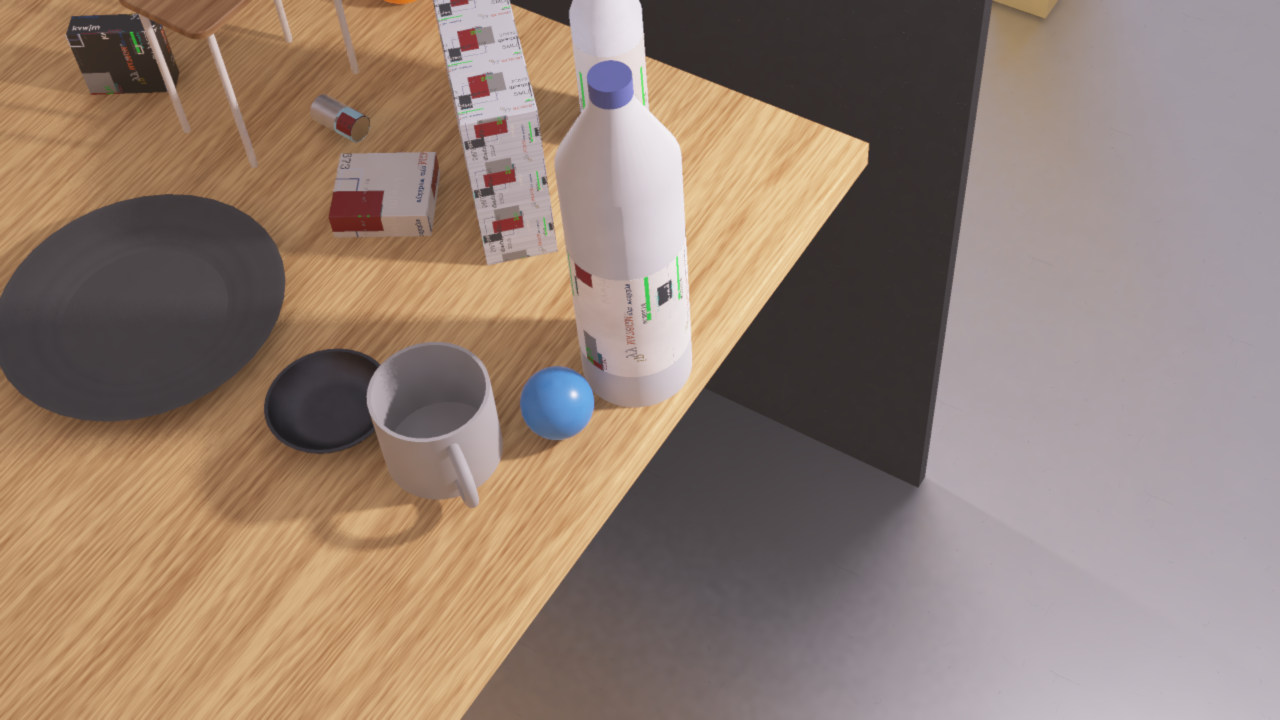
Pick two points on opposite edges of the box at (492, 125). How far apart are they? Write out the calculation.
True size ~ 6.1 cm
Endpoints: (460, 132), (537, 117)
Size in the image = sqrt((537 - 460)**2 + (132 - 117)**2) = 78 px
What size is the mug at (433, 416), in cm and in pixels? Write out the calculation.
True size ~ 11.9 cm
Endpoints: (418, 344), (451, 497)
Size in the image = sqrt((451 - 418)**2 + (497 - 344)**2) = 157 px
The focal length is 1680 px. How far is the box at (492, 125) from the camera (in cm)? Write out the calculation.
Depth = focal length * true size / size in the image = 1680 * 6.1 / 78 = 131.4 cm
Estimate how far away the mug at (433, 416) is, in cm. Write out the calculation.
Depth = focal length * true size / size in the image = 1680 * 11.9 / 157 = 127.3 cm
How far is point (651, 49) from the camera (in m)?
1.901
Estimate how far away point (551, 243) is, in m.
1.413
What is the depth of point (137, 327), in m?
1.394
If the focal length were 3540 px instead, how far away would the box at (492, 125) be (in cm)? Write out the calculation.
Depth = focal length * true size / size in the image = 3540 * 6.1 / 78 = 276.8 cm
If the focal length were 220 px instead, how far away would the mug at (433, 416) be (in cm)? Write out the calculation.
Depth = focal length * true size / size in the image = 220 * 11.9 / 157 = 16.7 cm
